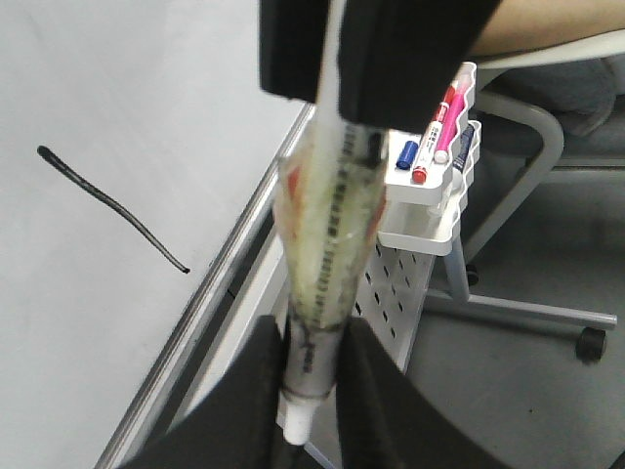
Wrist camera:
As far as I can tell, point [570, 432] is 0.917 m from the camera.
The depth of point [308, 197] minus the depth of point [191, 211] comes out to -0.179 m.
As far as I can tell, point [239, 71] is 0.295 m from the camera.
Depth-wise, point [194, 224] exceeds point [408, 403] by 0.192 m.
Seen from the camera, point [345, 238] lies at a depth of 0.091 m.
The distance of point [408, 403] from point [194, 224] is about 0.210 m.
